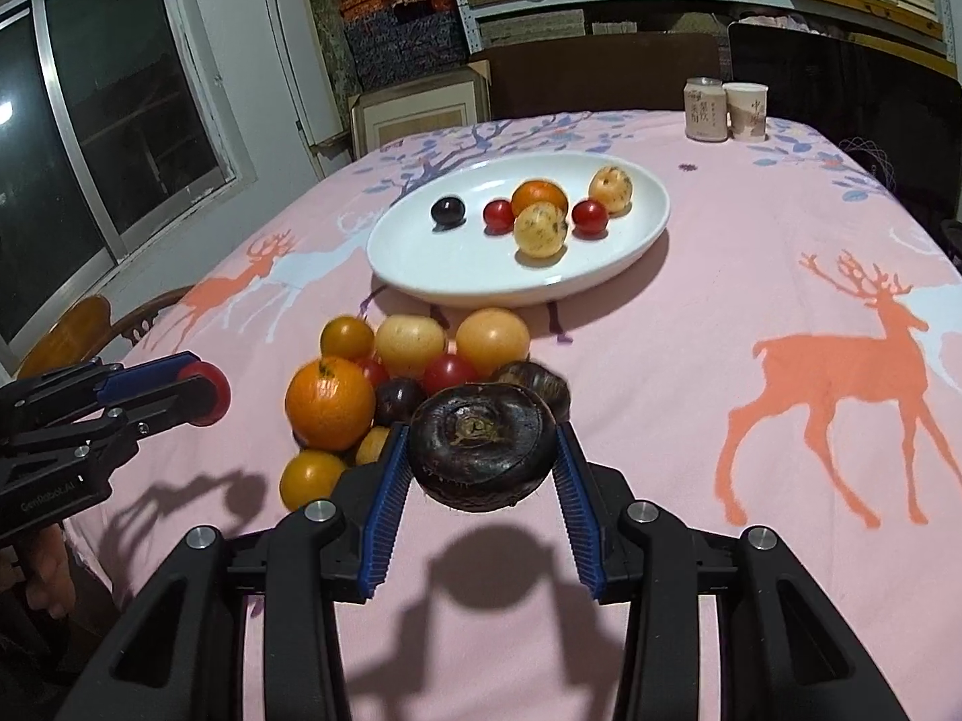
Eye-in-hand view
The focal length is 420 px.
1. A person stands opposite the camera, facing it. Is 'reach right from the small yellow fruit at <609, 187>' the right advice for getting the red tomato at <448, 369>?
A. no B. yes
B
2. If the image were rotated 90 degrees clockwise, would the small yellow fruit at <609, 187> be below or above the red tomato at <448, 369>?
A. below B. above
A
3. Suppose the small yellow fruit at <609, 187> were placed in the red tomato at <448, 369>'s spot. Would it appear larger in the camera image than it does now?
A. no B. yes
B
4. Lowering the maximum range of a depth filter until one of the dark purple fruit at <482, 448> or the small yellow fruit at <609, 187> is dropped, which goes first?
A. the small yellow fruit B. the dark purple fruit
A
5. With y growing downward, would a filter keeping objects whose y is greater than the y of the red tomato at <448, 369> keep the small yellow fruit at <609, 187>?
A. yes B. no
B
